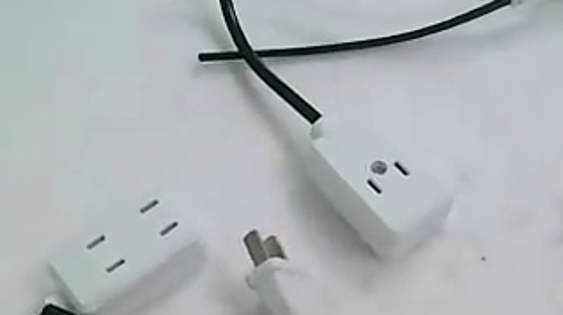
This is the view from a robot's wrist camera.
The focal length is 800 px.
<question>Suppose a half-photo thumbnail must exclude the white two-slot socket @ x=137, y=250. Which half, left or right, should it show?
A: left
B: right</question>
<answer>B</answer>
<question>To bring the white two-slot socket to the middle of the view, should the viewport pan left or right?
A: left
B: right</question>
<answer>A</answer>
